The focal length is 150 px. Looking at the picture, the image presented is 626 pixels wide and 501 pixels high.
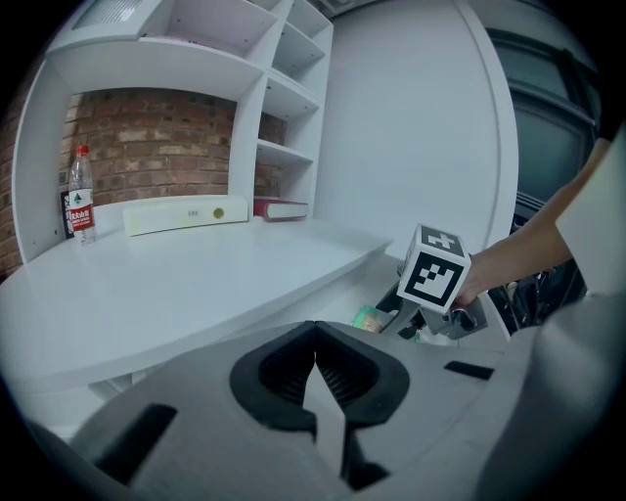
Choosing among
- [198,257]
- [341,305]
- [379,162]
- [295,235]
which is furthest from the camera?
[379,162]

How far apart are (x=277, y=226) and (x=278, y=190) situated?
509mm

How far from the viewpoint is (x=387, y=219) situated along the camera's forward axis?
698mm

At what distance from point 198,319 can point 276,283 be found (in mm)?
80

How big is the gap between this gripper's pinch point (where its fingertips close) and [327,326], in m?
0.014

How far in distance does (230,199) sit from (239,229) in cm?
12.0

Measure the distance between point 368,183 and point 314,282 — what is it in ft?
2.450

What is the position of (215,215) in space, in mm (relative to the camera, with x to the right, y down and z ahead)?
(-255, -91, 345)

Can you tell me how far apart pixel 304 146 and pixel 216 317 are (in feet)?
2.303

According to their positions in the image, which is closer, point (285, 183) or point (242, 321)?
point (242, 321)

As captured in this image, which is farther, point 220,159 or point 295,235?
point 220,159

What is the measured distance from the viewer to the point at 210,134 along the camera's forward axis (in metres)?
0.466

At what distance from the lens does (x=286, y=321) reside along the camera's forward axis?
21.1 centimetres

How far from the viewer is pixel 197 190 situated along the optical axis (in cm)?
51.7

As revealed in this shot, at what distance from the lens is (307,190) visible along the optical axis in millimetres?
609

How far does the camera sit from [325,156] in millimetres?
870

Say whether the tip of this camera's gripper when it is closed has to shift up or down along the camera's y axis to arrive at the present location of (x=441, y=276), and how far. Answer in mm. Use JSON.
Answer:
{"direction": "up", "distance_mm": 25}

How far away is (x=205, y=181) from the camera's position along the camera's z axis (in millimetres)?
532

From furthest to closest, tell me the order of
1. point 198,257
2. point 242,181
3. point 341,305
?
point 242,181, point 341,305, point 198,257

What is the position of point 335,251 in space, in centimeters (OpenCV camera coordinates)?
(4.2, 0.3, 26.1)

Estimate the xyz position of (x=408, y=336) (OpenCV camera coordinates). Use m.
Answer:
(0.168, 0.151, 0.210)

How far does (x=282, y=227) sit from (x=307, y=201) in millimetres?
275

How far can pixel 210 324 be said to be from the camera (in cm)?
8.8

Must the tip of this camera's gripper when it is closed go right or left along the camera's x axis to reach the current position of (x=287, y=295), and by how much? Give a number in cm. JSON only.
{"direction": "left", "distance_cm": 3.2}

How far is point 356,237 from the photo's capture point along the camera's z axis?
0.392m

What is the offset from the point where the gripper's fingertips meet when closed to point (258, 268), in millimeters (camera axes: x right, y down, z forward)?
(-74, -31, 64)

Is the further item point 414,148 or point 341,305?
point 414,148
